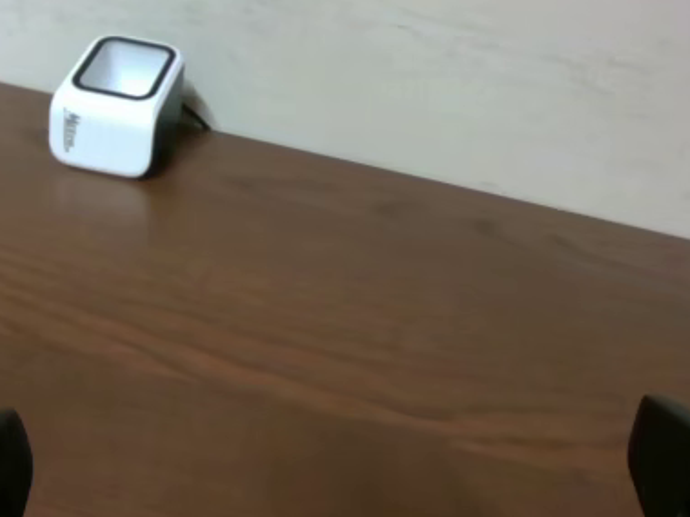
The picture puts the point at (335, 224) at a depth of 502 millimeters.
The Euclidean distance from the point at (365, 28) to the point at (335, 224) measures 199 millimeters.
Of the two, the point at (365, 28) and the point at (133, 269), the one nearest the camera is the point at (133, 269).
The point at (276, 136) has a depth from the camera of 619 millimeters.
